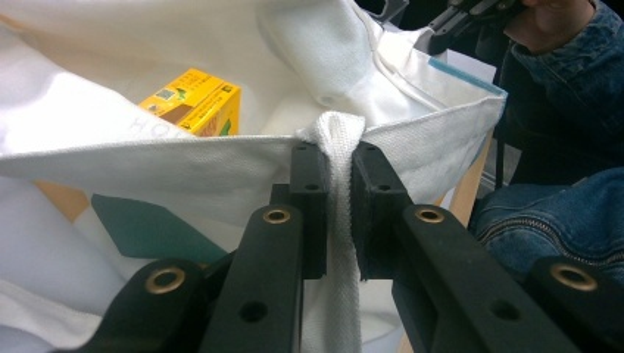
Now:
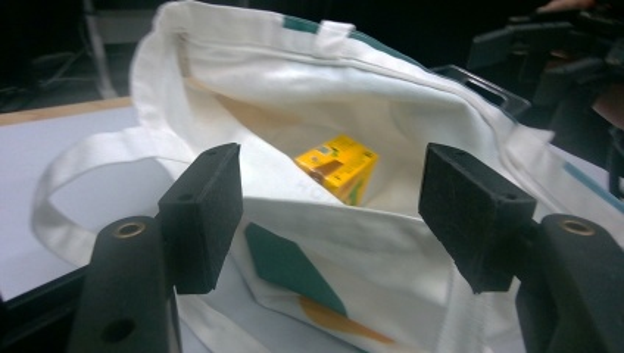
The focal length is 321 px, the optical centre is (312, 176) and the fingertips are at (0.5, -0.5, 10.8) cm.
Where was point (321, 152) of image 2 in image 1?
[162, 97]
